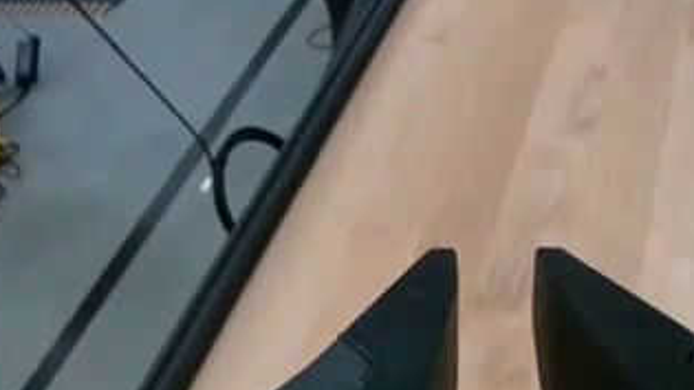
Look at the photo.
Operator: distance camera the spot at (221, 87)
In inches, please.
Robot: ~95.6in
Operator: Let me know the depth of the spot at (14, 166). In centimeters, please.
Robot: ~255.8cm
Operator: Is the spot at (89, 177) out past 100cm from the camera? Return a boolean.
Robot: true
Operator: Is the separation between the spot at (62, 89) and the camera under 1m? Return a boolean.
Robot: false
